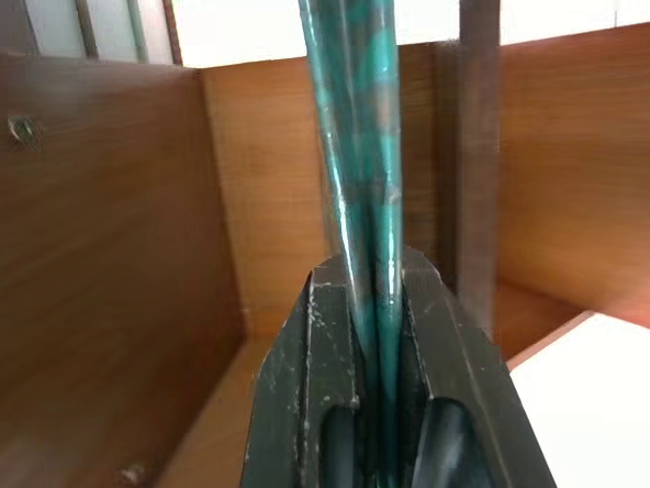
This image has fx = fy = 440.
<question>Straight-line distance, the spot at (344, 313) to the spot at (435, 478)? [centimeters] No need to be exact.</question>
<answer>Somewhere around 3 centimeters.</answer>
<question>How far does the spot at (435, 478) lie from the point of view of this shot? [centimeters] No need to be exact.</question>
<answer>It's about 6 centimeters away.</answer>
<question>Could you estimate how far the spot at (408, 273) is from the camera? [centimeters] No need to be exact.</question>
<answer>The spot at (408, 273) sits about 8 centimeters away.</answer>
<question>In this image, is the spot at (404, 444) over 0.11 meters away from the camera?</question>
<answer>no</answer>
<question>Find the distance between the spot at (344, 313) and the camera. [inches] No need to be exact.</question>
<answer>I'd estimate 3 inches.</answer>
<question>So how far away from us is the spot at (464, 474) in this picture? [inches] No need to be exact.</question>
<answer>About 2 inches from the camera.</answer>
